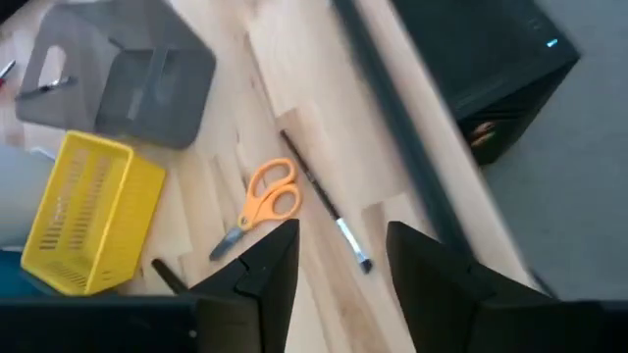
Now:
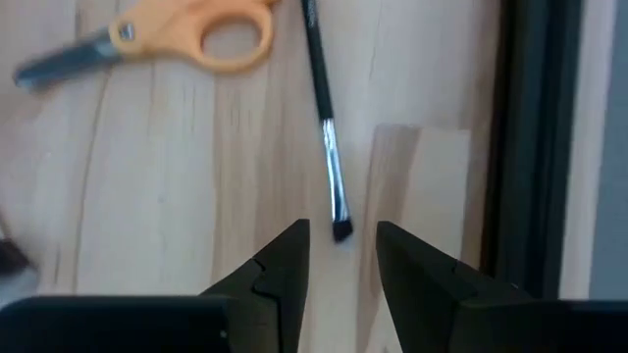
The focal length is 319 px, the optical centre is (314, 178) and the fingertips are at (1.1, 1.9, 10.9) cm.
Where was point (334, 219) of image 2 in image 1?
[359, 261]
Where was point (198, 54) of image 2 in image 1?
[274, 215]
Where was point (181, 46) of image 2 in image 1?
[266, 216]
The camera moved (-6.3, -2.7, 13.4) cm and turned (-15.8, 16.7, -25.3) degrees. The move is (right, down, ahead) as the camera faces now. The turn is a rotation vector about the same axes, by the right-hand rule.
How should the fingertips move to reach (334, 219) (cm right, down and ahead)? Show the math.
In image 1: (359, 261)
Lens distortion: small
With the camera's turn undone = (359, 261) rotated by (15.8, -16.7, 25.3) degrees = (248, 165)
Disparity in x = 248 − 334 = -86 px
Pixels from centre = 248 − 314 = -66 px
Depth = (focal length × move right − pixels from centre × move ahead) / disparity = (319 × (-6.3) − (-66) × 13.4) / (-86) = (-2009.7 − (-884.4)) / (-86) = -1125.3 / (-86) = 13.1 cm
Right of the camera = (x − centre x) × depth / focal length = (334 − 314) × 13.1 / 319 = 0.8 cm
Down from the camera = (y − centre y) × depth / focal length = (219 − 178) × 13.1 / 319 = 1.7 cm
Offset = (right, down, depth) − fingertips = (0.8, 1.7, 13.1) − (1.1, 1.9, 10.9) = (-0.3, -0.2, 2.2) cm
Between the fingers? no
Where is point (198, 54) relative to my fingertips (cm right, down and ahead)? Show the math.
In image 1: (274, 215)
Lens distortion: small
With the camera's turn undone = (274, 215) rotated by (15.8, -16.7, 25.3) degrees = (181, 83)
Disparity in y = 83 − 54 = 29 px
Pixels from centre = 83 − 178 = -95 px
Depth = (focal length × move down − pixels from centre × move ahead) / disparity = (319 × (-2.7) − (-95) × 13.4) / 29 = (-861.3 − (-1273)) / 29 = 411.7 / 29 = 14.2 cm
Right of the camera = (x − centre x) × depth / focal length = (198 − 314) × 14.2 / 319 = -5.2 cm
Down from the camera = (y − centre y) × depth / focal length = (54 − 178) × 14.2 / 319 = -5.5 cm
Offset = (right, down, depth) − fingertips = (-5.2, -5.5, 14.2) − (1.1, 1.9, 10.9) = (-6.3, -7.4, 3.3) cm
Between the fingers? no
